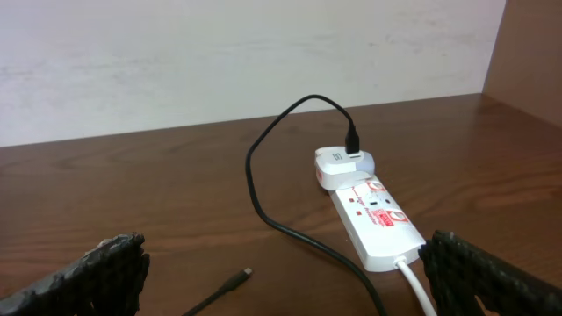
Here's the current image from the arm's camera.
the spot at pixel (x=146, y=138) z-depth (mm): 569
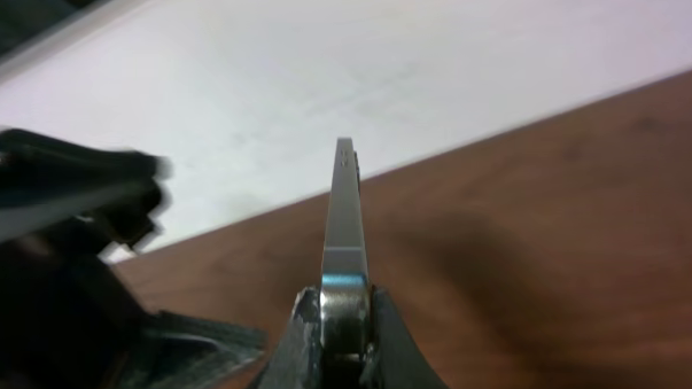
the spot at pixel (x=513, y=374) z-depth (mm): 315
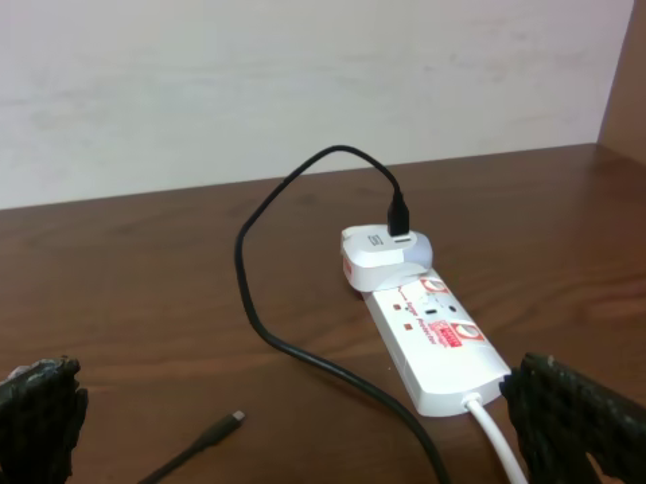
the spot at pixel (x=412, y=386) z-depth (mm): 291
